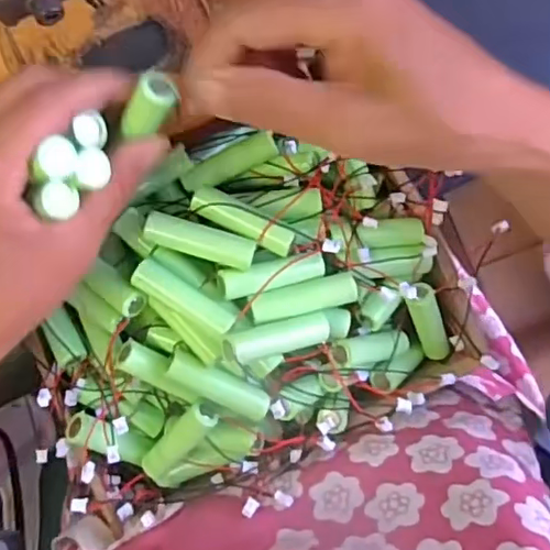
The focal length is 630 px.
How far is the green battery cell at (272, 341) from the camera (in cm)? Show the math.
Edge pixels: (228, 350), (330, 325)
Real size ≈ 4.6 cm
Size in the image = √((330 - 228)² + (350 - 325)²) = 105 px
Distance from the camera = focal length · real size / size in the image = 630 · 4.6 / 105 = 27.6 cm
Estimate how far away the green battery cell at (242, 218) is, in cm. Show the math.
Edge pixels: (193, 194), (293, 247)
Real size ≈ 5.1 cm
Size in the image = √((293 - 193)² + (247 - 194)²) = 113 px
Distance from the camera = focal length · real size / size in the image = 630 · 5.1 / 113 = 28.4 cm
